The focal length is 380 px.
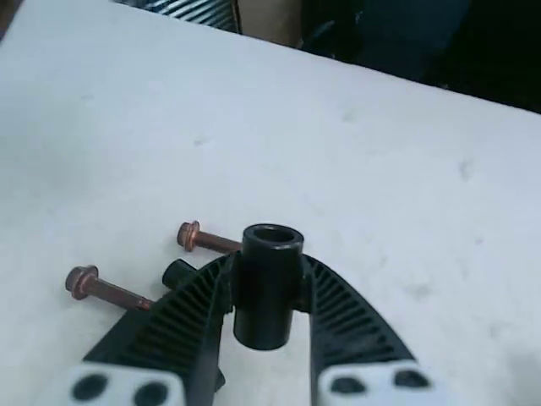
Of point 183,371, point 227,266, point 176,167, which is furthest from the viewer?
point 176,167

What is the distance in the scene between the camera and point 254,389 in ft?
0.642

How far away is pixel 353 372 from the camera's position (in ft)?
0.255

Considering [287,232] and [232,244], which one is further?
[232,244]

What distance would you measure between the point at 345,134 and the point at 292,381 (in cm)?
22.0

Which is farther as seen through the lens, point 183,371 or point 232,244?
point 232,244

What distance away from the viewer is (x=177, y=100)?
1.244 ft

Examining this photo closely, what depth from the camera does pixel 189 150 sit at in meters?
0.324

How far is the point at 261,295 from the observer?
0.121 meters

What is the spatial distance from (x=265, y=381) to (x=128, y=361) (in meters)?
0.133

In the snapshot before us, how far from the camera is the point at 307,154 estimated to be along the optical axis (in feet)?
1.060

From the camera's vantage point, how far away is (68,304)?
8.69 inches

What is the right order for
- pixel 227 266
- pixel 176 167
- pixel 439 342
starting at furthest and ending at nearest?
pixel 176 167 → pixel 439 342 → pixel 227 266

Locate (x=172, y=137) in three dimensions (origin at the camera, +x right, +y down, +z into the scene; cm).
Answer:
(-9.3, -5.8, 33.6)

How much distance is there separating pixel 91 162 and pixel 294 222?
17.2cm

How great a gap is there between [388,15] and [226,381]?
1.820 ft

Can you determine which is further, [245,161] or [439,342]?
[245,161]

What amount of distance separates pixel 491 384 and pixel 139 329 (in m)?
0.194

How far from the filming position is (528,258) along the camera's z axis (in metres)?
0.258

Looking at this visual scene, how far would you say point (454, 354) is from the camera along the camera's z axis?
0.211 metres

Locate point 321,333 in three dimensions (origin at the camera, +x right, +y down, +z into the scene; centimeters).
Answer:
(1.1, 3.2, 9.3)

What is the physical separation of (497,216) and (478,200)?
0.058 feet

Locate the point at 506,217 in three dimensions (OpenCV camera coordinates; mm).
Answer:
(168, 11, 281)
